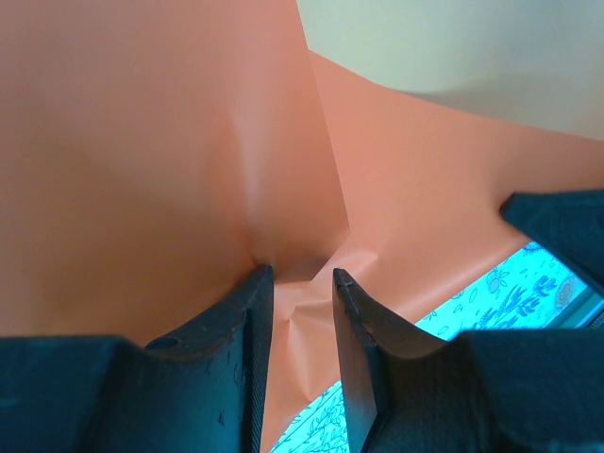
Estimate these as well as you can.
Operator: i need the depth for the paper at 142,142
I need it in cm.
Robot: The distance from the camera to the paper at 142,142 is 11.6 cm.
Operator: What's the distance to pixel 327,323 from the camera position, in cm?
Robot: The distance from the camera to pixel 327,323 is 17.0 cm.
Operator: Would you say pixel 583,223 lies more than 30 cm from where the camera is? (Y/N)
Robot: N.
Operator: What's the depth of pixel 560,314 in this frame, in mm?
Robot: In camera coordinates, pixel 560,314 has a depth of 302 mm.
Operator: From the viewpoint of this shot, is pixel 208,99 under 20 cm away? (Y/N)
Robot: Y.
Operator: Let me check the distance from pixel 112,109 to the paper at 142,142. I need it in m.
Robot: The paper at 142,142 lies at a distance from pixel 112,109 of about 0.012 m.
